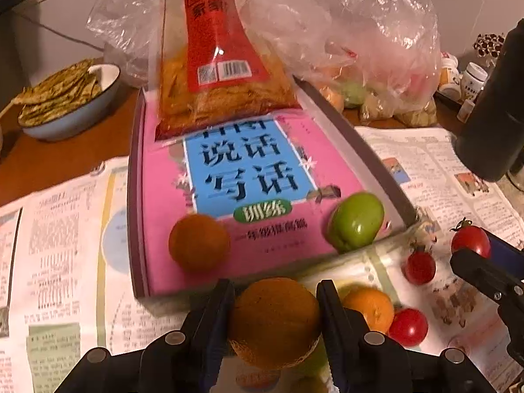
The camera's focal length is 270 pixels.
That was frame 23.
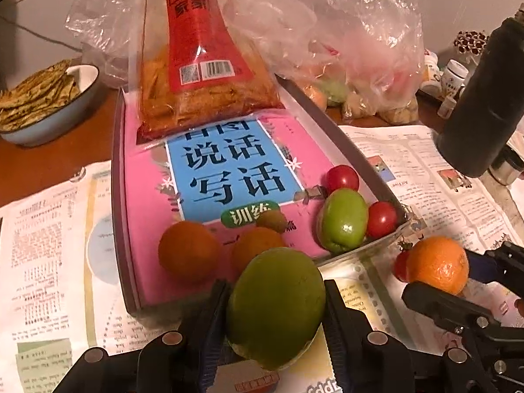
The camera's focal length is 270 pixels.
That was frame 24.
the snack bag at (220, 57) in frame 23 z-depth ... 256mm
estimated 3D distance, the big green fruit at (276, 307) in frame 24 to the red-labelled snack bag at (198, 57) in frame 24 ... 265mm
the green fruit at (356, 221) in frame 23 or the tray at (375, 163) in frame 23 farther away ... the tray
